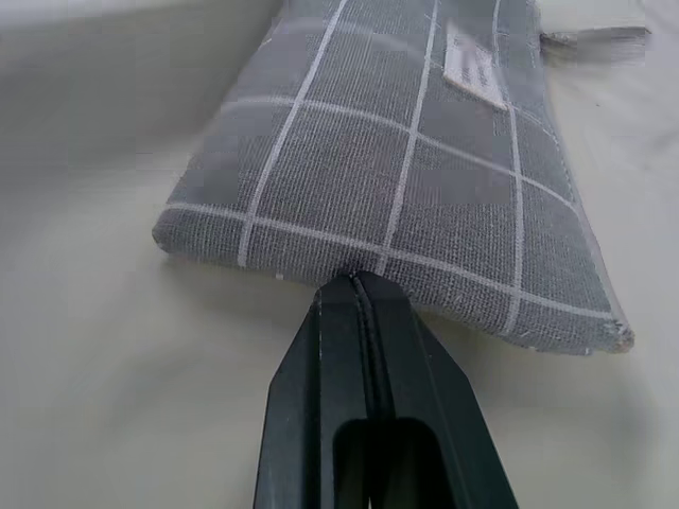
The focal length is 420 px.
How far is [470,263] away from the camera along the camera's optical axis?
0.338ft

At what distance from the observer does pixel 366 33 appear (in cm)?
13.4

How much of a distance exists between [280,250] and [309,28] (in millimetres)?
80

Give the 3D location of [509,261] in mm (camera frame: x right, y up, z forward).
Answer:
(45, -2, 107)

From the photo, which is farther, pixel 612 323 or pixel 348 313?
pixel 612 323

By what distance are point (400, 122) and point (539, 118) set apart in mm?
72

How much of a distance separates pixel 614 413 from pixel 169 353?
12.5 cm

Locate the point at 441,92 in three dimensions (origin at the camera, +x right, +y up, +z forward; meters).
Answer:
(0.034, 0.051, 0.133)

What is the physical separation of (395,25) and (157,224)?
10.3cm

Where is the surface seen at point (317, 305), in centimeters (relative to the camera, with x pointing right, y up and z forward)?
(-0.3, -0.9, 7.6)

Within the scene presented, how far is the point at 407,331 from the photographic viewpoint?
0.068 m

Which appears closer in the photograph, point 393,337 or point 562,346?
point 393,337

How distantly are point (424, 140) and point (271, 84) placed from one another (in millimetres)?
47

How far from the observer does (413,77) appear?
13.1 centimetres

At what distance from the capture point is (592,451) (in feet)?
0.370

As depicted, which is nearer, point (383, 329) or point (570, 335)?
point (383, 329)

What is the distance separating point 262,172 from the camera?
10.0 cm

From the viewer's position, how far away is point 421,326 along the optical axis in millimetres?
73

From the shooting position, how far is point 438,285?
9.9cm

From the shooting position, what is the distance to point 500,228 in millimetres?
112

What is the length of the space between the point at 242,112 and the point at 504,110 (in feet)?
0.295
